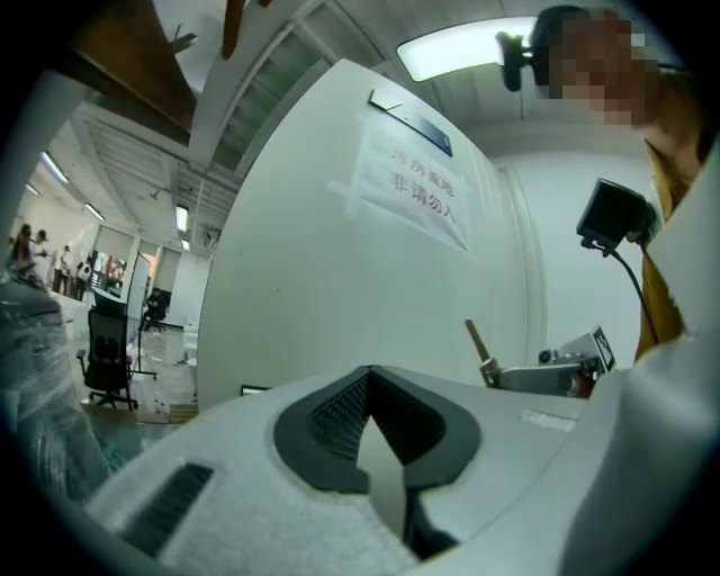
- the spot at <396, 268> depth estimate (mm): 264
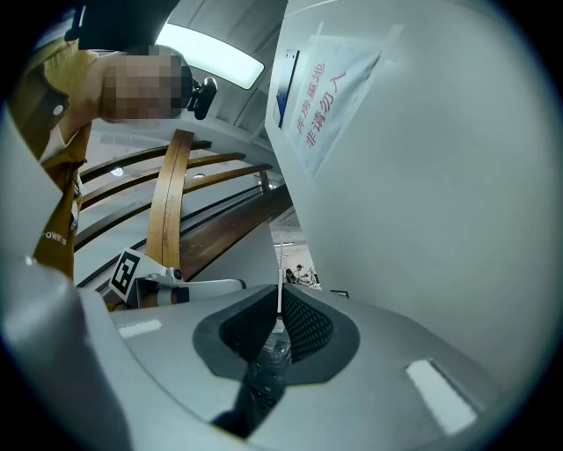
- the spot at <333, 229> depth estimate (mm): 288
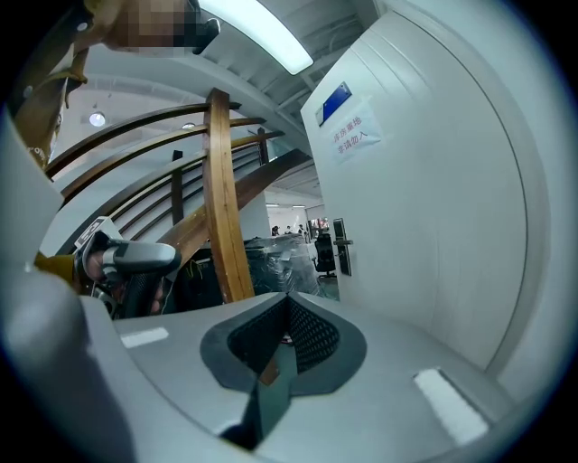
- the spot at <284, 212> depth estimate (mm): 4229
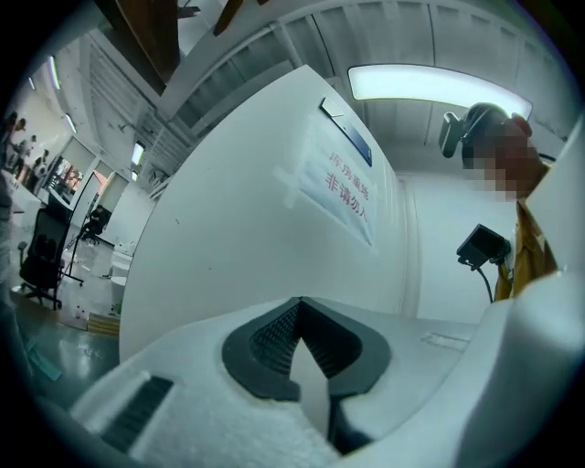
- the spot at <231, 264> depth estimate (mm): 158
